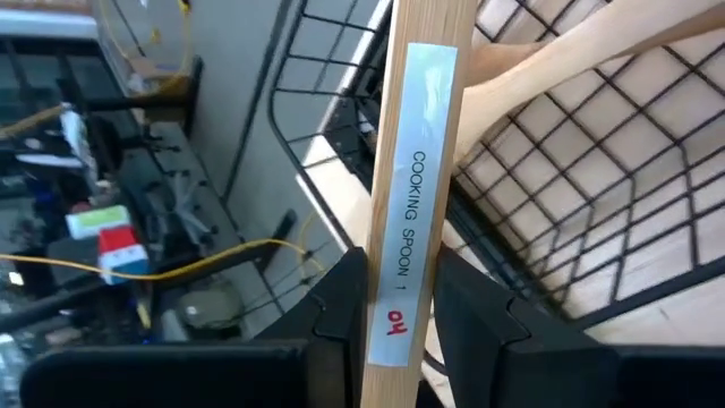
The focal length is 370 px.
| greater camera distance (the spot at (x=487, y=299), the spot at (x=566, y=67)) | spot at (x=566, y=67) |
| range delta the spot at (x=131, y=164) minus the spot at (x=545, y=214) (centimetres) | 305 |
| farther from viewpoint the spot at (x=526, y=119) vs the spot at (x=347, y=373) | spot at (x=526, y=119) |
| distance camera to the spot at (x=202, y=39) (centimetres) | 250 |
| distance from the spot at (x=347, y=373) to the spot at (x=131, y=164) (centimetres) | 389 |
